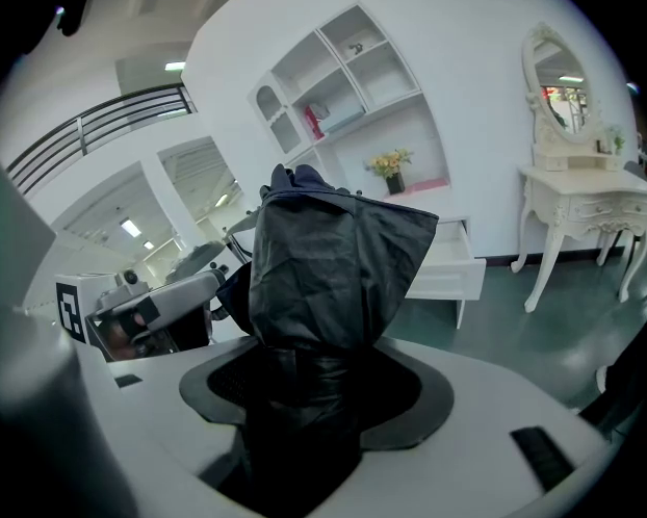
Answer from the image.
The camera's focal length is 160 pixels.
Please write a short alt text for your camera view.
Wide-angle view of a black covering in front of white shelves and an ornate vanity in a bright room.
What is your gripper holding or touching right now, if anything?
Black, shiny material covers the area where the gripper would be, so I can't tell whether it is holding anything.
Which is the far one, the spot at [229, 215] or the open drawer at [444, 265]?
The spot at [229, 215] is the more distant one.
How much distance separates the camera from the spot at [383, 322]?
It's 3.3 inches away.
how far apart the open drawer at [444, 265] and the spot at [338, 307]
Around 16.5 inches, point to point.
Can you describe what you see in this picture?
A dark, shiny piece of material stands bunched up in front of the camera in a white room with a built-in shelf unit, an open white drawer, an ornate white vanity table with an oval mirror, and a railing up on the left.
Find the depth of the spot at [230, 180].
Its depth is about 147.2 inches.
